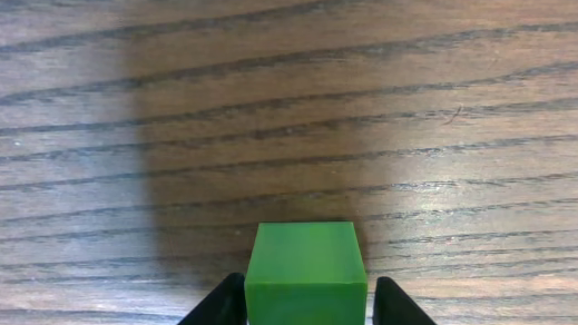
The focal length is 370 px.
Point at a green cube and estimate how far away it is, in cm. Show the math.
Pixel: (305, 281)
Opposite edges: (246, 297), (365, 297)
Size in the image = 365 - 246 = 119 px
Real size: about 2.6 cm
Depth = focal length * real size / size in the image = 370 * 2.6 / 119 = 8.1 cm
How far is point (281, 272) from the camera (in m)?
0.08
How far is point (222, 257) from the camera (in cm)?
10.8
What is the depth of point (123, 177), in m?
0.10
